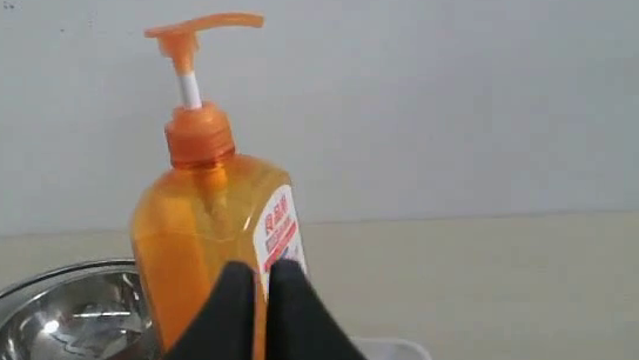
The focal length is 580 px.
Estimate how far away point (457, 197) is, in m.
0.69
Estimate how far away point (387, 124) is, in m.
0.67
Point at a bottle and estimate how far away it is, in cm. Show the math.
Pixel: (221, 208)
Opposite edges: (134, 250), (297, 222)
Size in pixels = sqrt((297 - 134)^2 + (250 - 222)^2) = 165 px
True size ≈ 9.5 cm
Distance from the camera = focal length * true size / size in pixels = 580 * 9.5 / 165 = 33.4 cm
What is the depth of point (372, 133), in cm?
67.5
